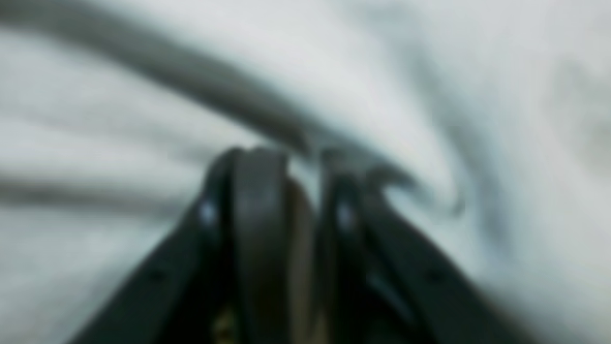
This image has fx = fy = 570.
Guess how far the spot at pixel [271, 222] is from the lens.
3.7 in

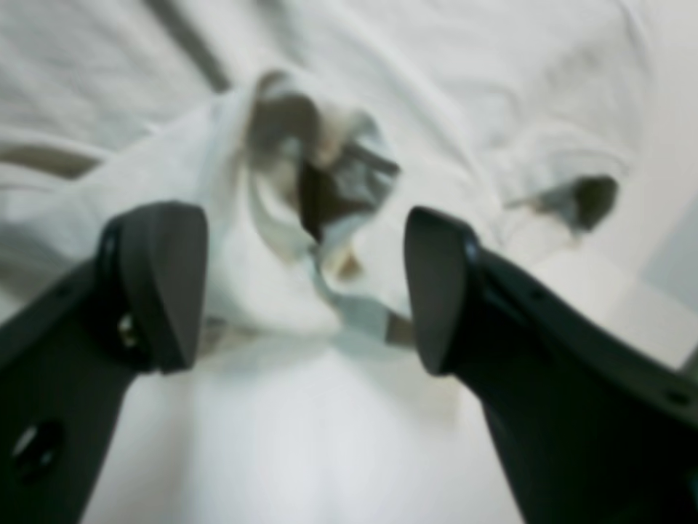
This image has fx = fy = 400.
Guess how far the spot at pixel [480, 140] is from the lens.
9.5 in

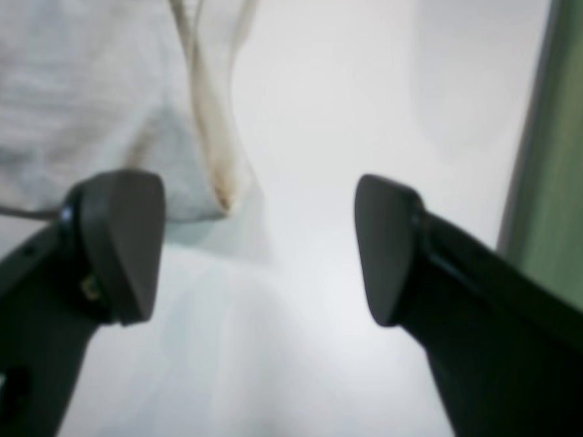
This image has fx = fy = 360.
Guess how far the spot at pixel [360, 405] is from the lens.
8.1 in

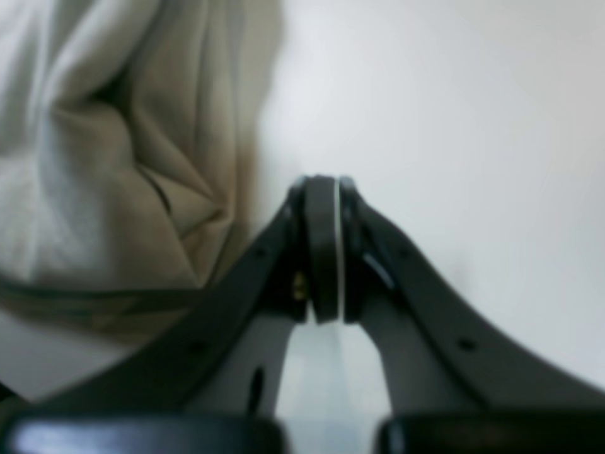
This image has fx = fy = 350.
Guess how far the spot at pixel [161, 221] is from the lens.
6.1 in

